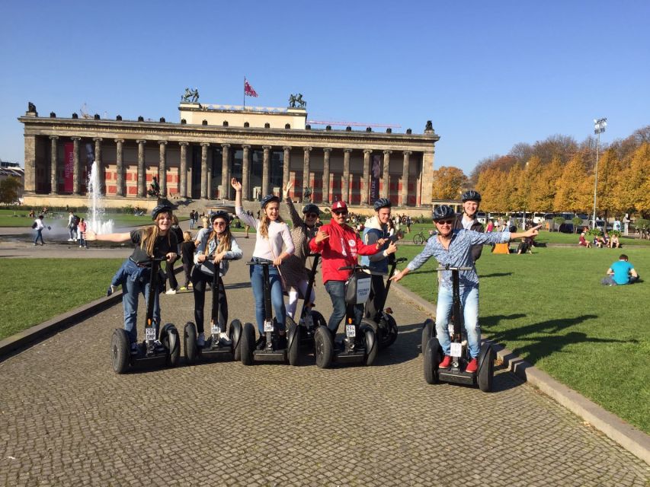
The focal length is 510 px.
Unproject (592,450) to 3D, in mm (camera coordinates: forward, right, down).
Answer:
(4484, 2350, 1824)

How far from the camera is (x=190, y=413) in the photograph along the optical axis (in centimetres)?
512

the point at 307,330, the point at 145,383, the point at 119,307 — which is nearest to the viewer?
the point at 145,383

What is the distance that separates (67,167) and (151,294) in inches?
3284

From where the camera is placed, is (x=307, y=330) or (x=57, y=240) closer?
(x=307, y=330)

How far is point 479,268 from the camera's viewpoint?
20.1 metres

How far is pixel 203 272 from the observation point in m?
7.41

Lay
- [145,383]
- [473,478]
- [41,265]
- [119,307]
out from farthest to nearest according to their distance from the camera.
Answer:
[41,265], [119,307], [145,383], [473,478]

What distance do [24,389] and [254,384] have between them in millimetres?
2538

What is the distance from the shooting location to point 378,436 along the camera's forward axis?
15.3ft

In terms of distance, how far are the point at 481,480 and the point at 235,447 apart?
2011mm

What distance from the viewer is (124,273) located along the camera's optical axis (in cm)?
653

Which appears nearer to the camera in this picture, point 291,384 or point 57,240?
point 291,384

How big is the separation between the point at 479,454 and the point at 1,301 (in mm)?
10156

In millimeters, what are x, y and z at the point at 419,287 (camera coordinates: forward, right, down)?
(14523, 2688, 1247)

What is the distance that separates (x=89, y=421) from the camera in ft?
15.9

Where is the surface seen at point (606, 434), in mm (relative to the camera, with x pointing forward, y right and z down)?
(4793, 2647, 1792)

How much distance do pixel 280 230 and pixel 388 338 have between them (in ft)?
7.73

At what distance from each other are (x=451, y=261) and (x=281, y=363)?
106 inches

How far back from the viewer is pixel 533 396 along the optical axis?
5.93 metres

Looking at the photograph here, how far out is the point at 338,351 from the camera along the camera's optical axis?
6793 mm

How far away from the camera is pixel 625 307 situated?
11266 millimetres

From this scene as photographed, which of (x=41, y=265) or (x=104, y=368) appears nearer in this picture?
(x=104, y=368)
